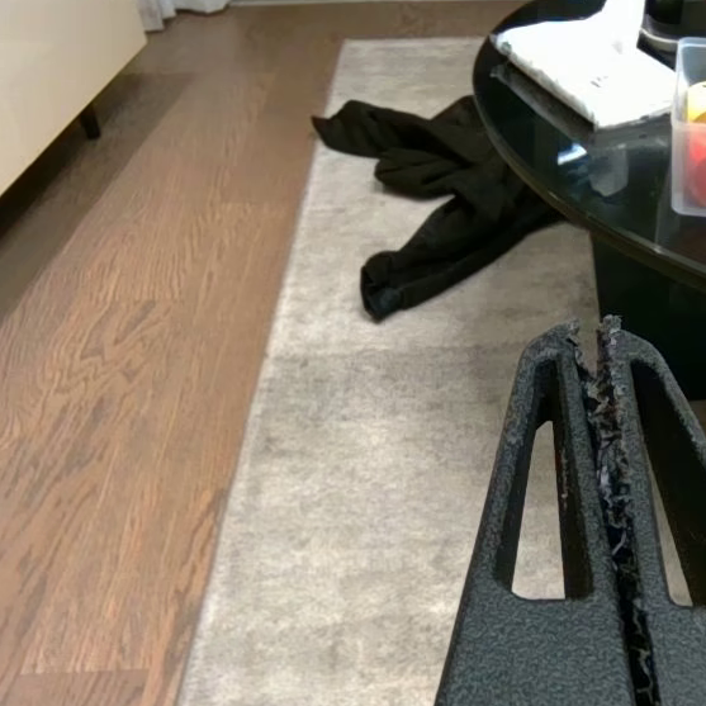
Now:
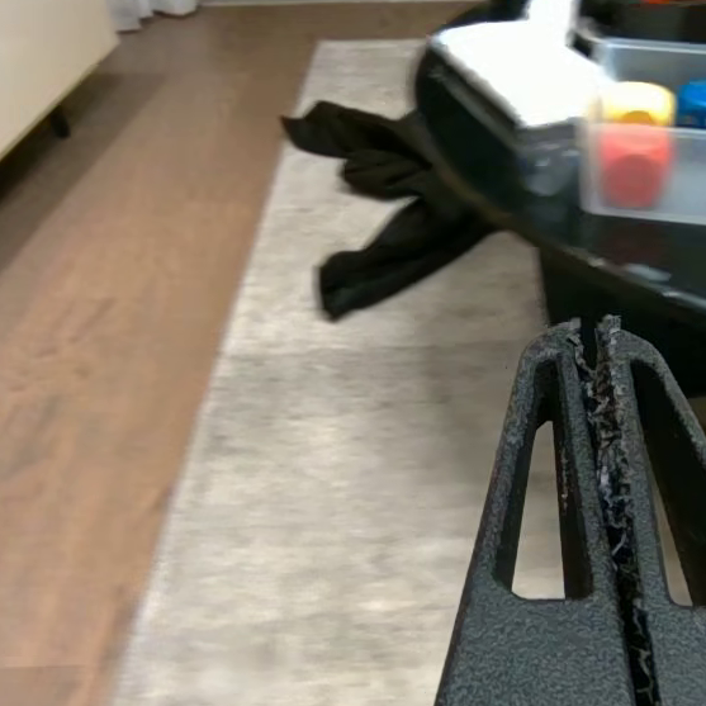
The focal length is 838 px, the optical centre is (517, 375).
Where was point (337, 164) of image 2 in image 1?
[371, 163]
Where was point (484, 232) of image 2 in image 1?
[526, 231]
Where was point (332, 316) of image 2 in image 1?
[375, 316]
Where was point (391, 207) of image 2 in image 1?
[428, 206]
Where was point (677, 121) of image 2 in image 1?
out of view
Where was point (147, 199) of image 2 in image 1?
[182, 200]
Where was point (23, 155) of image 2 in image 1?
[54, 156]
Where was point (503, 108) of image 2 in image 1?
[576, 108]
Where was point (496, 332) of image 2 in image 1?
[541, 332]
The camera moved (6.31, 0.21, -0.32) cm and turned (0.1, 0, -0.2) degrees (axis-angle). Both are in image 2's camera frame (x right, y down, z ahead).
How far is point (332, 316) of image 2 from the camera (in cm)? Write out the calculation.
In image 1: (375, 316)
Lens distortion: small
With the camera's turn undone = (375, 316) rotated by (-0.1, 0, 0.2) degrees = (375, 317)
Shift in x = 375 − 332 = 43 px
Pixels from centre = 375 − 517 = -142 px
Depth = (focal length × move right − pixels from centre × move ahead) ÷ shift = (838 × 6.31 − (-142) × (-0.32)) ÷ 43 = (5287.78 − 45.44) ÷ 43 = 5242.34 ÷ 43 = 121.9 cm
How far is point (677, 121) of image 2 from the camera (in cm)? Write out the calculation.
In image 1: out of view, so can't triangulate
Estimated depth ≈ 67.2 cm
